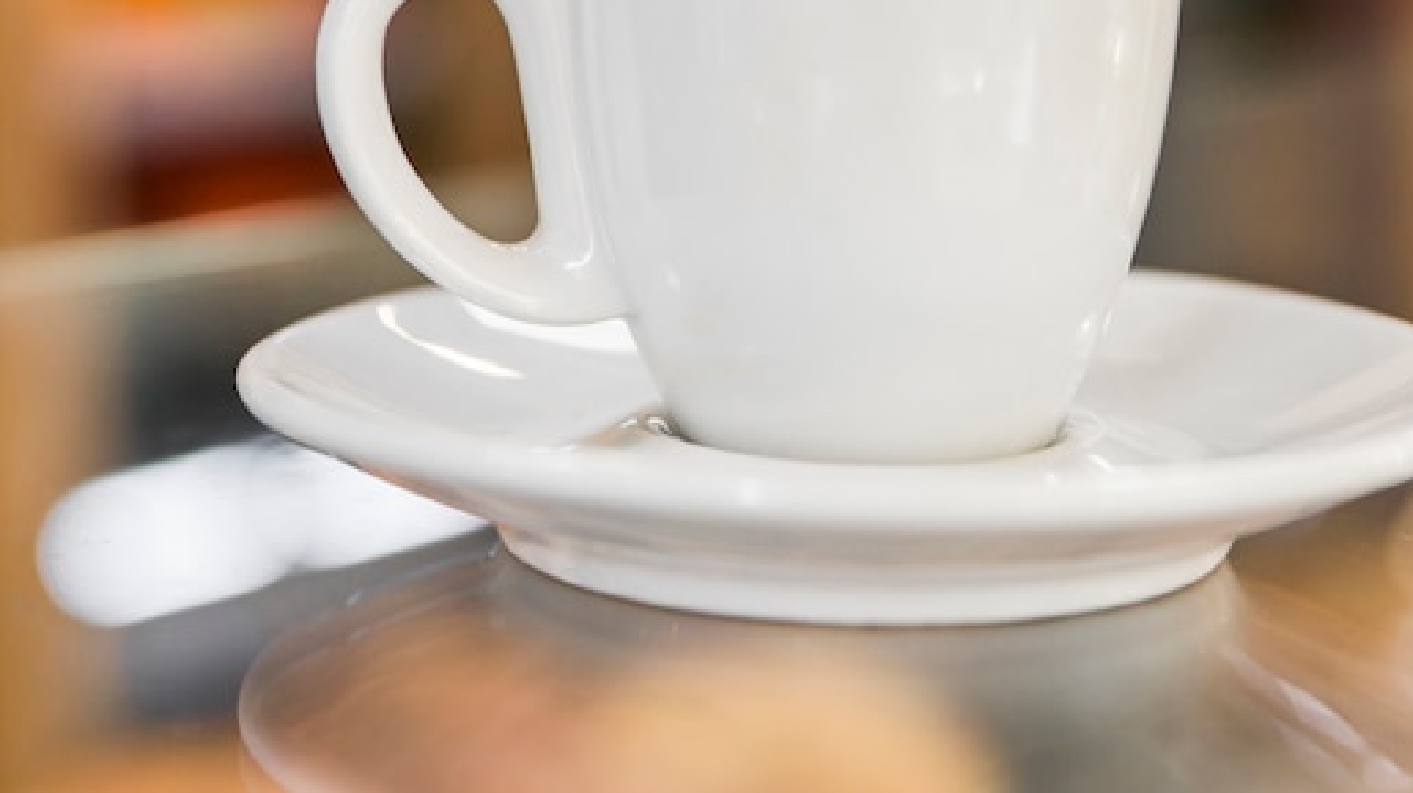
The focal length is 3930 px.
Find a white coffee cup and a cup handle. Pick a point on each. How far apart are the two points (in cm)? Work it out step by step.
White coffee cup: at (813, 108), depth ≈ 37.8 cm
Cup handle: at (547, 97), depth ≈ 40.7 cm
Gap in the image plane ≈ 2.8 cm
Depth gap = 40.7 - 37.8 = 2.9 cm
Straight-line distance = √(gap in the image plane² + depth gap²) = √(2.8² + 2.9²) = 4.0 cm
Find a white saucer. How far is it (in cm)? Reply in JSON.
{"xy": [887, 536], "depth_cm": 34.0}
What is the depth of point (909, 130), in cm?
37.9
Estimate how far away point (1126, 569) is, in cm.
36.0
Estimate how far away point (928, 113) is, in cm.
37.9
